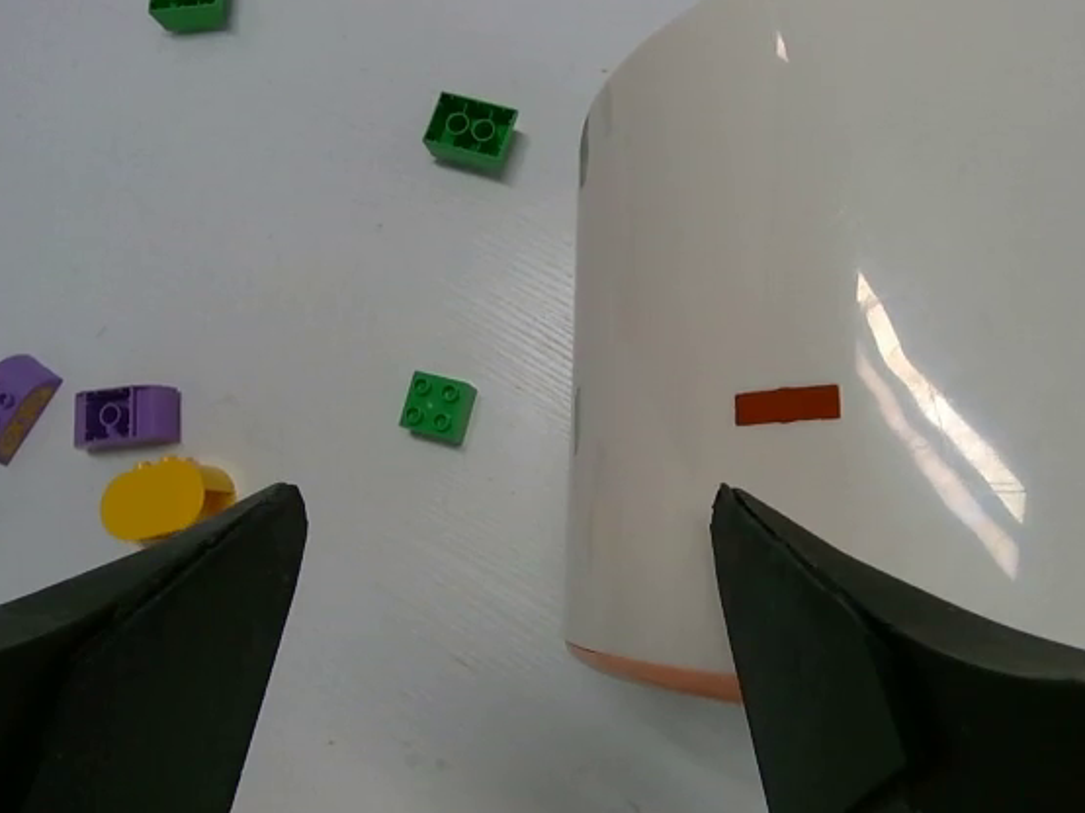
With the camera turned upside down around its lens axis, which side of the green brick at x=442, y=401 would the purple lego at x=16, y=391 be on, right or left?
right

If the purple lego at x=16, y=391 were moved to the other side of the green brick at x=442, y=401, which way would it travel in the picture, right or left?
right

